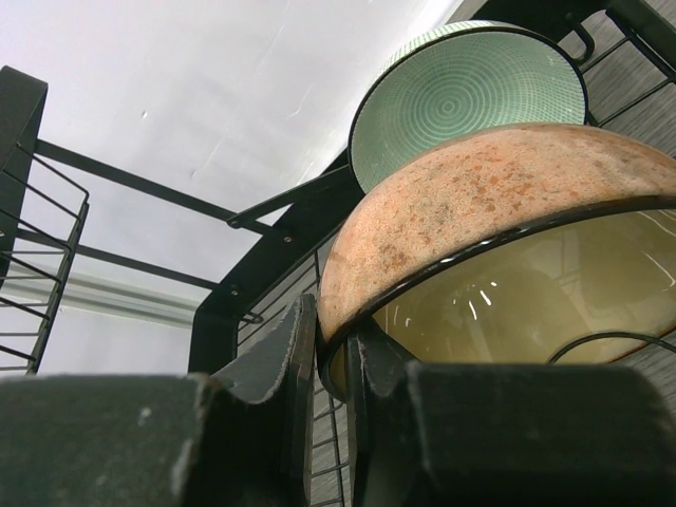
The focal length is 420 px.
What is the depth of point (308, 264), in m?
0.36
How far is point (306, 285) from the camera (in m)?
0.36
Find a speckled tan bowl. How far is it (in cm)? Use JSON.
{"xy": [491, 180], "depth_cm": 9.4}
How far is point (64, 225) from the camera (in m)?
0.44
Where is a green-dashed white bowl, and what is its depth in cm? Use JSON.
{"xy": [470, 76], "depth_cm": 18.9}
